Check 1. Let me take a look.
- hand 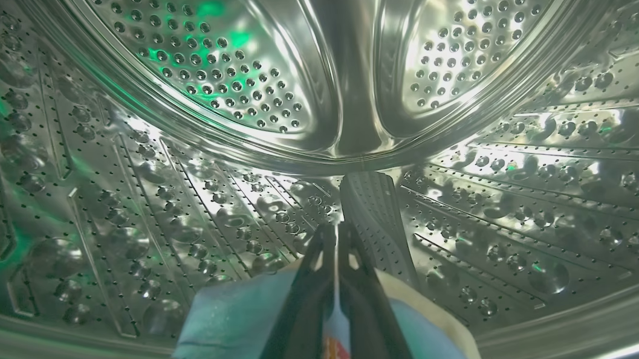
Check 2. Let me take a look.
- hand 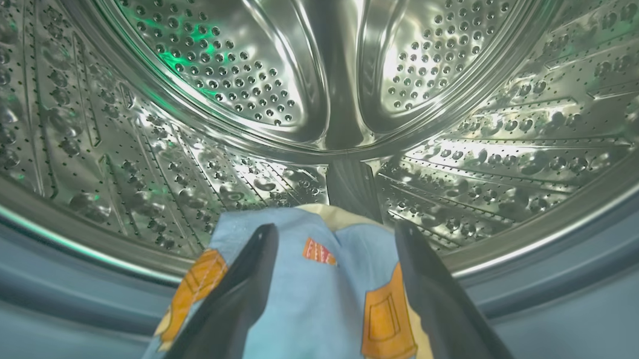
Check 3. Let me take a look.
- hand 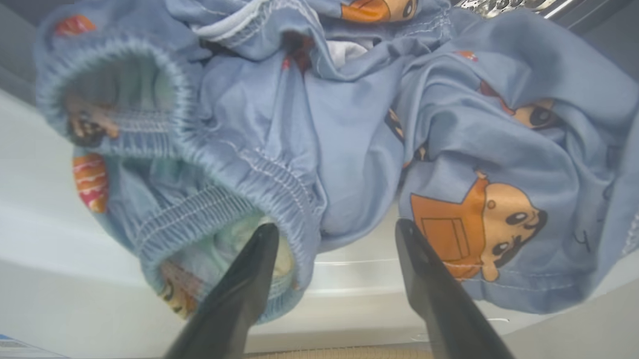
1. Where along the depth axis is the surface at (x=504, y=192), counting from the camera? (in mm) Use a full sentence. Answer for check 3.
The surface at (x=504, y=192) appears at a camera distance of 95mm.
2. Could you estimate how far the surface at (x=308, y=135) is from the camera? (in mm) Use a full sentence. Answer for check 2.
The camera sees the surface at (x=308, y=135) at a depth of 393mm.
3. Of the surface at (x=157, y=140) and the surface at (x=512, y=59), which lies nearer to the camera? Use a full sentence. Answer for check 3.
In the depth comparison of the surface at (x=157, y=140) and the surface at (x=512, y=59), the closer one is the surface at (x=157, y=140).
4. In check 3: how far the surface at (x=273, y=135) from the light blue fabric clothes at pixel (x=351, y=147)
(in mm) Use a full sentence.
The actual distance between the surface at (x=273, y=135) and the light blue fabric clothes at pixel (x=351, y=147) is close to 25mm.
